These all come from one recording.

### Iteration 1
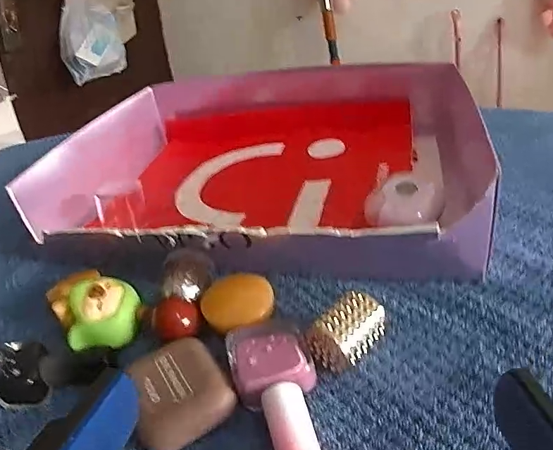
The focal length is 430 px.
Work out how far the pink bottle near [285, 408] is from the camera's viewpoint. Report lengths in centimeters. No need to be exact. ~15 centimetres

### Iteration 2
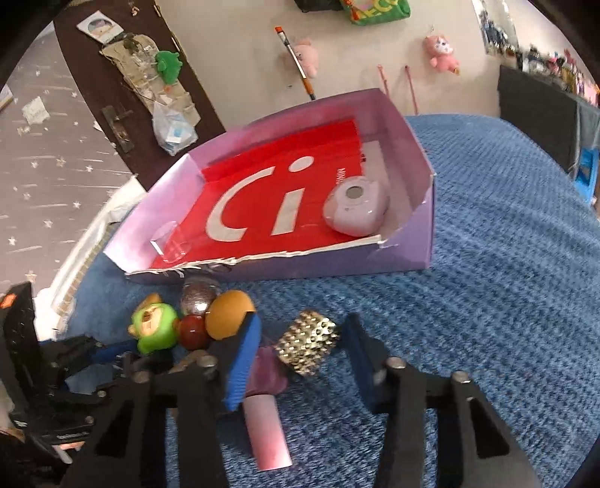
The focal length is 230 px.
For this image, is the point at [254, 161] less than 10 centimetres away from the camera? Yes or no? No
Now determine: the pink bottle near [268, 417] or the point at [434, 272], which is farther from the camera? The point at [434, 272]
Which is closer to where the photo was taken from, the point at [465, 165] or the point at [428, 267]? The point at [428, 267]
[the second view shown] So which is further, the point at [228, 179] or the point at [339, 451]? The point at [228, 179]
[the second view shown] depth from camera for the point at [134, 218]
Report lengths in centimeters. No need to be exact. ~24 centimetres
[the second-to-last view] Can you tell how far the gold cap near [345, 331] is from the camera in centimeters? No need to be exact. ~18 centimetres
